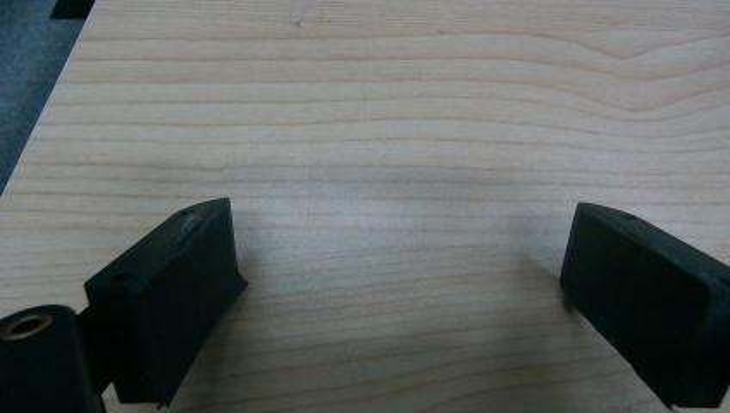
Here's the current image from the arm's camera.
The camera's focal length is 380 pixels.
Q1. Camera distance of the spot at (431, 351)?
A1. about 9.4cm

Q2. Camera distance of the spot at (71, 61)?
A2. about 13.8cm

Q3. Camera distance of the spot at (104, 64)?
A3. about 13.7cm

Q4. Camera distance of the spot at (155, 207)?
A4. about 11.2cm

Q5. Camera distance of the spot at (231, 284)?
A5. about 9.1cm

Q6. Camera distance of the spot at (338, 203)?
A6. about 11.2cm

